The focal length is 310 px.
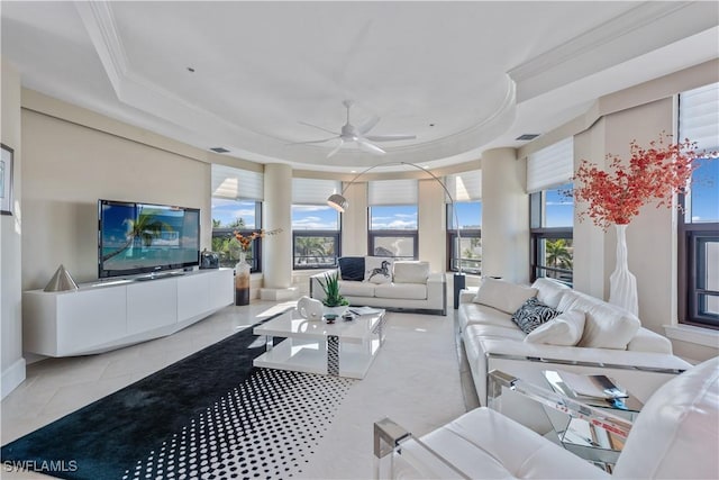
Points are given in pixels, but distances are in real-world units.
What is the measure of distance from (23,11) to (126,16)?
0.55m

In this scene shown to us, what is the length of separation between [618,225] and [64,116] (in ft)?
17.5

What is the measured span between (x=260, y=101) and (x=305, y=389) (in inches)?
126

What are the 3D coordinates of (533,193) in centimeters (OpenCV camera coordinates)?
(268, -71, 481)

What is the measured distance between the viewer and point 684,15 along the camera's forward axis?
6.89ft

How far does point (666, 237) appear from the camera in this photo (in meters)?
2.73

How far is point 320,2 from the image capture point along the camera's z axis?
2113 mm

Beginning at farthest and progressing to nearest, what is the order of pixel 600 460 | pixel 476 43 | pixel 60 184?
pixel 60 184 → pixel 476 43 → pixel 600 460

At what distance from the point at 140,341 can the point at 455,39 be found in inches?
171

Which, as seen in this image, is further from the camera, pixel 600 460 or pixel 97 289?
pixel 97 289

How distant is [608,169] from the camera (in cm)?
303

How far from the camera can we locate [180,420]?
206 centimetres

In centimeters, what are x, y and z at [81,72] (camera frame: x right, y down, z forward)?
(-235, -142, 263)

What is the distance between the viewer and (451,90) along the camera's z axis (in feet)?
11.3

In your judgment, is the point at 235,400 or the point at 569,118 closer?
the point at 235,400

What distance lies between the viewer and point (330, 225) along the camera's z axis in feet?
22.1

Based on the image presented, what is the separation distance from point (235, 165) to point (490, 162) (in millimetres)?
4336

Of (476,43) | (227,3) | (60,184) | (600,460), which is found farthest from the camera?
(60,184)

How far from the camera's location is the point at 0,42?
2225 mm

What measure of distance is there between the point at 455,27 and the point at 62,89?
141 inches

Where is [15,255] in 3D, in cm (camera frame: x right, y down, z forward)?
(-282, 13, 255)

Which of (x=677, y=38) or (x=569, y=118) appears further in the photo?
(x=569, y=118)

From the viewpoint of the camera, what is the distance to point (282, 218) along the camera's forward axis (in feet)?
19.4
